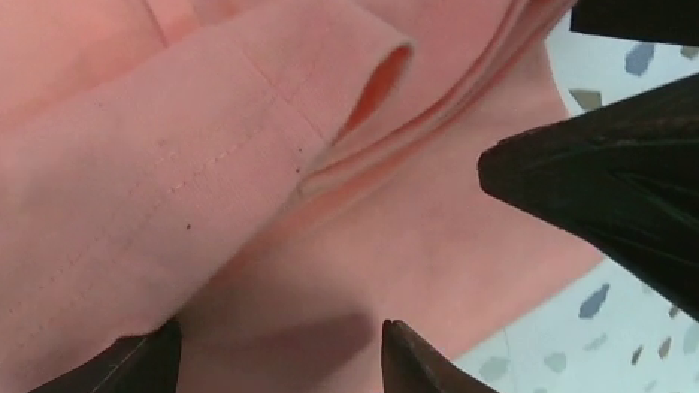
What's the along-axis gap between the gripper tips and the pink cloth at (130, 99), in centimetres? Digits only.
2.3
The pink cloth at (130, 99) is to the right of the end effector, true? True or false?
false
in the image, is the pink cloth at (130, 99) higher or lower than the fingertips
higher
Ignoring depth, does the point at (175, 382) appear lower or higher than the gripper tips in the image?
lower
